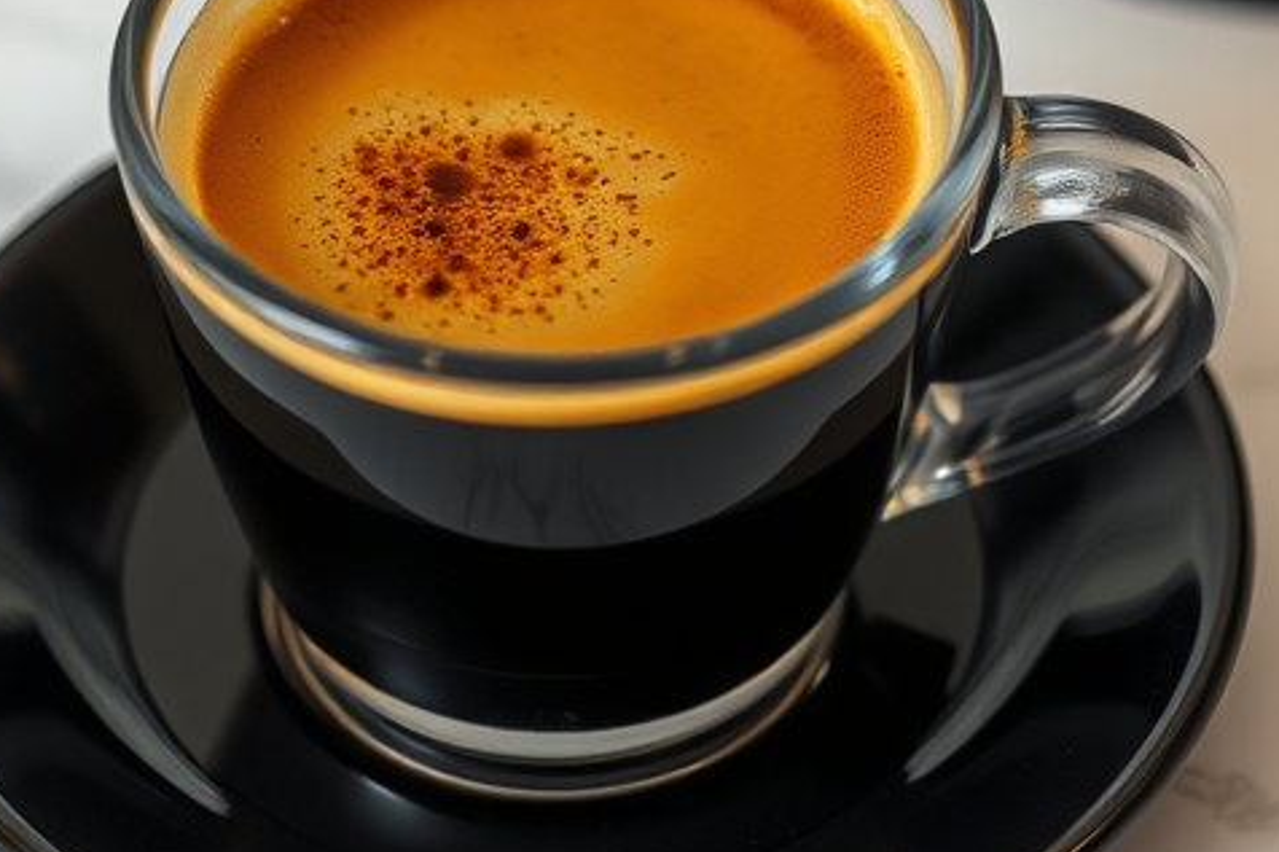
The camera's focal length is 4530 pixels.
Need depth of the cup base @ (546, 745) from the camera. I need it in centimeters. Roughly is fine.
about 37 cm
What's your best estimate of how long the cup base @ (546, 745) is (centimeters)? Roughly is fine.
about 4 cm
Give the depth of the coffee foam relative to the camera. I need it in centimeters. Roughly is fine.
about 38 cm
